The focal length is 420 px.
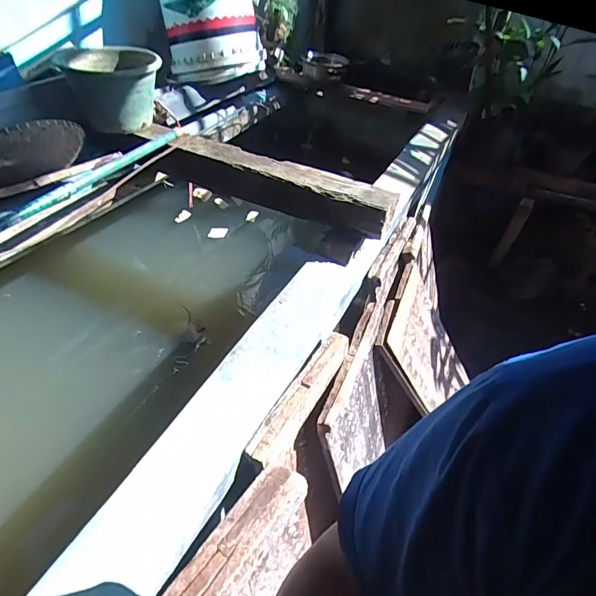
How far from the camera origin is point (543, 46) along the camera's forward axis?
59.72 inches

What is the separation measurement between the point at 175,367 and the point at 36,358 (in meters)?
0.755

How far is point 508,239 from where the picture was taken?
1863 mm

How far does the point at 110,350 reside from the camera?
1.482 metres

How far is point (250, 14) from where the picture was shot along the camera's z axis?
3.887ft

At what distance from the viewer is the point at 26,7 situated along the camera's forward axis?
1023 mm

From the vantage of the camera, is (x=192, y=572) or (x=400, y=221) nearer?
(x=192, y=572)

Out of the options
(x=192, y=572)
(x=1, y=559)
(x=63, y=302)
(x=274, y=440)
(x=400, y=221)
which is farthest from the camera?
(x=63, y=302)

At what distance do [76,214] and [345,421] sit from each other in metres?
0.813

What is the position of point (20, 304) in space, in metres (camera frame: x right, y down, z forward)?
(-0.856, 0.020, 1.296)

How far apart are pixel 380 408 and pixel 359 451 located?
21.1cm

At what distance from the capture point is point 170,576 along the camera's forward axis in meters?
0.544

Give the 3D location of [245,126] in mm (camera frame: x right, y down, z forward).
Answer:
(-186, -612, 1497)

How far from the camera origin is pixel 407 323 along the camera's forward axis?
1.071m

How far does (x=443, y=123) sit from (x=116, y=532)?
153.0 centimetres

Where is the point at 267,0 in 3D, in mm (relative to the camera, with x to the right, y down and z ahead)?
(-111, -1088, 1538)

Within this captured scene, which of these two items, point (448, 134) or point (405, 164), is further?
point (448, 134)

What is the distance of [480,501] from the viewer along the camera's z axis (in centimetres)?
20.1

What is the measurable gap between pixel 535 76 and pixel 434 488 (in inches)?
72.57

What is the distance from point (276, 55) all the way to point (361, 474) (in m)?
1.737

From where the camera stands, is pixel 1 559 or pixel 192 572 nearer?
pixel 192 572

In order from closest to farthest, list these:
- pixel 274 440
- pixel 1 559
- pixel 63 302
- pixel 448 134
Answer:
pixel 274 440
pixel 1 559
pixel 63 302
pixel 448 134

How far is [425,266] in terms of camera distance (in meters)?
1.407
